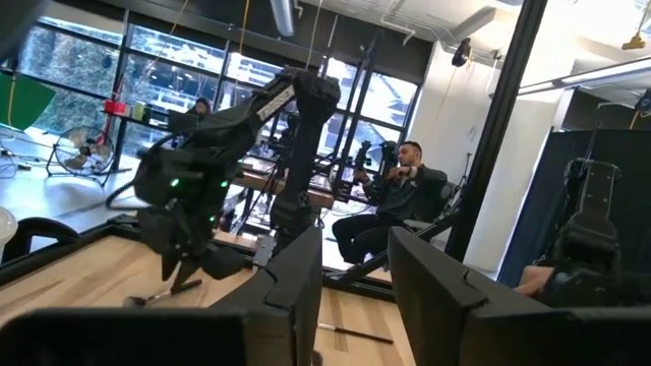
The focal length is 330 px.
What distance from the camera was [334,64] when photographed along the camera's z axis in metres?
4.234

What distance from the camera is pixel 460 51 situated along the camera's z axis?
409.2 centimetres

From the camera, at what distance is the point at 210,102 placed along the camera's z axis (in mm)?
4222

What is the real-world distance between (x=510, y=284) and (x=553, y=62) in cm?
235.2

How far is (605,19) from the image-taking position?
9.457 ft

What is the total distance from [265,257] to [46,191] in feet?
11.288

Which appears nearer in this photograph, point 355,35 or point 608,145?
point 608,145

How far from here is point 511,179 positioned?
3745 millimetres

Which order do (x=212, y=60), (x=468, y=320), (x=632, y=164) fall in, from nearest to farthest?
(x=468, y=320) < (x=632, y=164) < (x=212, y=60)

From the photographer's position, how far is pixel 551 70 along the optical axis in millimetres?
3393

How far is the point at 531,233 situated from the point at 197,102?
3.947m

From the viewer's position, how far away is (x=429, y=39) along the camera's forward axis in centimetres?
421.3

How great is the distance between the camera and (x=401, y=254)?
3.63 inches

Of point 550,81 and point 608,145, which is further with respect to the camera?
point 550,81

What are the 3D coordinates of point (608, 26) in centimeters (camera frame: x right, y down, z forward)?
(254.5, -144.3, 295.5)

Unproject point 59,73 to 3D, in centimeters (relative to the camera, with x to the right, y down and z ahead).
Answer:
(-336.7, -141.3, 409.0)

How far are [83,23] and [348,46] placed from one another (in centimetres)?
333.8

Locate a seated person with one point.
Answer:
[402, 193]
